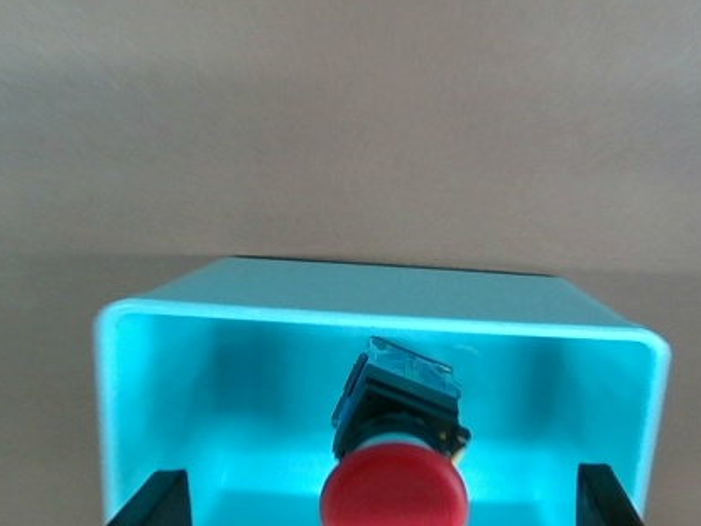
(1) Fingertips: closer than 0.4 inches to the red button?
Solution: no
